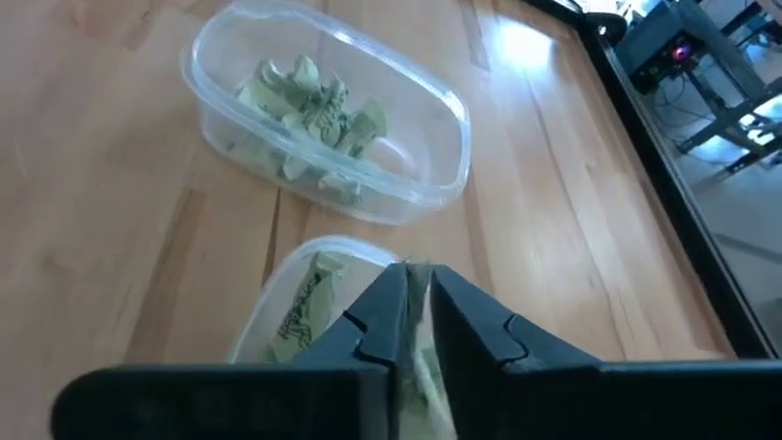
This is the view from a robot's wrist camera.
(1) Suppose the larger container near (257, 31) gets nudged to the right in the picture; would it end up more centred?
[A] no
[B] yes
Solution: B
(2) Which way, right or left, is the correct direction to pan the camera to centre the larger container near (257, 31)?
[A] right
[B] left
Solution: B
